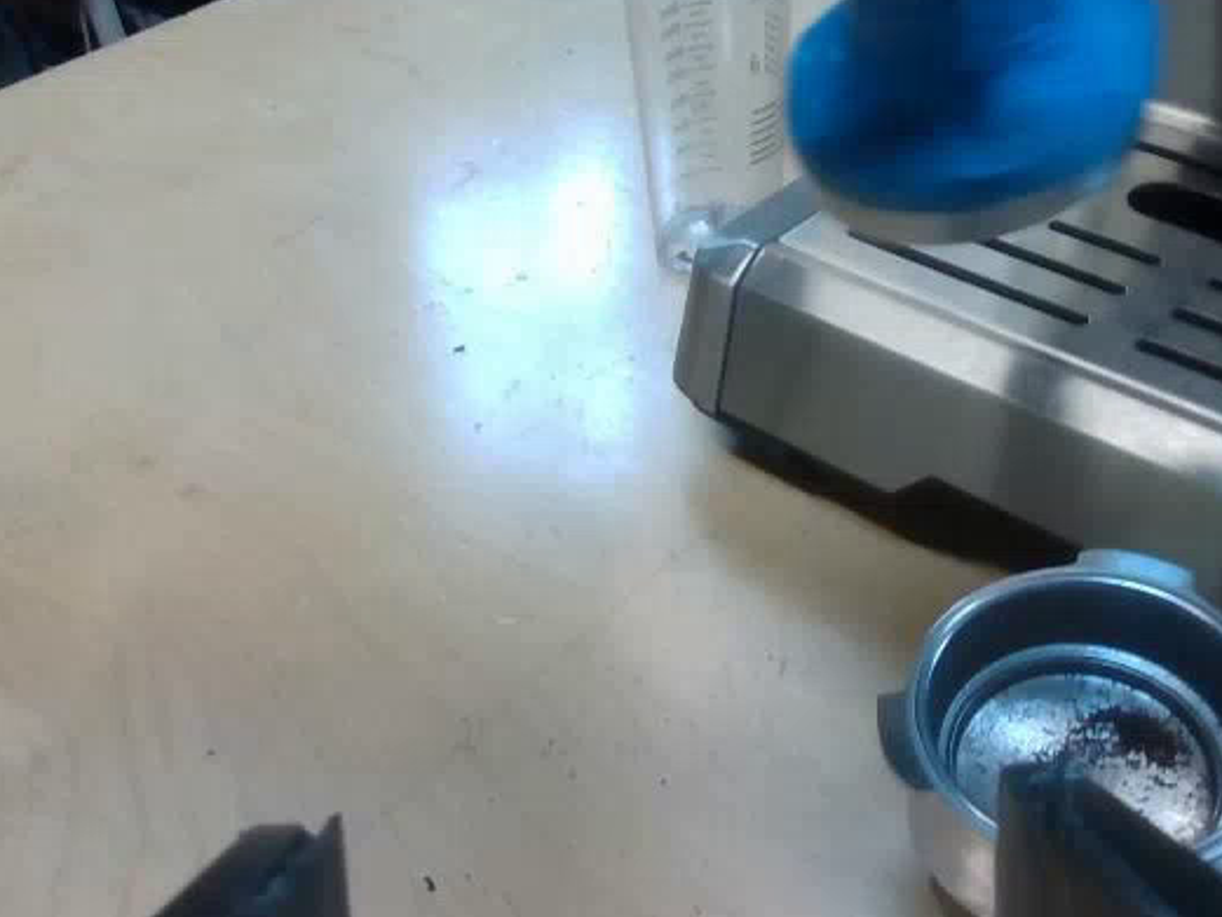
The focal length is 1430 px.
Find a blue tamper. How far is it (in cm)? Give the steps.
Position in the image: (974, 92)
Edge pixels: (786, 113), (1141, 113)
Size in pixels = 1141 - 786 = 355 px
True size ~ 4.7 cm
Distance = focal length * true size / size in pixels = 1430 * 4.7 / 355 = 18.9 cm
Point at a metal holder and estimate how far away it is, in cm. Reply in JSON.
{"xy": [1103, 725], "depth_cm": 25.0}
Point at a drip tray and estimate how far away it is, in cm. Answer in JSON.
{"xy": [1103, 291], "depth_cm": 33.1}
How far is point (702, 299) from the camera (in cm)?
36.3
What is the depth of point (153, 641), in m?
0.351
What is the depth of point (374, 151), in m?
0.530
